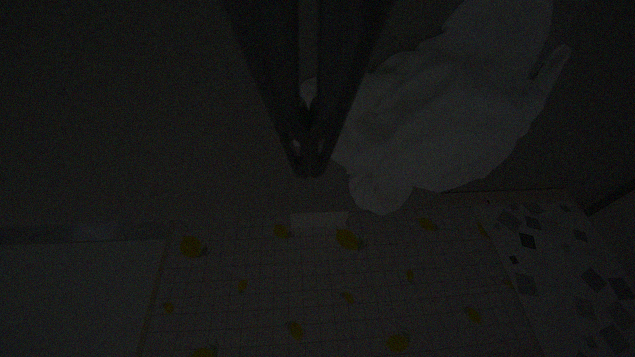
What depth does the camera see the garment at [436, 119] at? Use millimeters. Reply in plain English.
The garment at [436, 119] appears at a camera distance of 180 millimetres.
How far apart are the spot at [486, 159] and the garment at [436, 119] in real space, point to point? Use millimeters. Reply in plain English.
From the spot at [486, 159] to the garment at [436, 119] it is 72 millimetres.
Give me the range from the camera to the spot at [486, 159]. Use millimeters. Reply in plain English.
From the look of it, the spot at [486, 159] is 211 millimetres from the camera.
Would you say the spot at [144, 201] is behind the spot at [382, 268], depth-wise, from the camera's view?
No
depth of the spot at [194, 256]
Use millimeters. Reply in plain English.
The distance from the camera to the spot at [194, 256] is 887 millimetres.
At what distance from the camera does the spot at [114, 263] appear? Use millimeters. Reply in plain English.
The distance between the lens and the spot at [114, 263] is 1053 millimetres.
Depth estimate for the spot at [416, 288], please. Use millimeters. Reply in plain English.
The spot at [416, 288] appears at a camera distance of 859 millimetres.
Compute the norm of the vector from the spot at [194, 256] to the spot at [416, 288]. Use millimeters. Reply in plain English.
The straight-line distance between the spot at [194, 256] and the spot at [416, 288] is 809 millimetres.
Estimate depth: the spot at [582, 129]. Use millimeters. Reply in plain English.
The distance between the lens and the spot at [582, 129] is 889 millimetres.
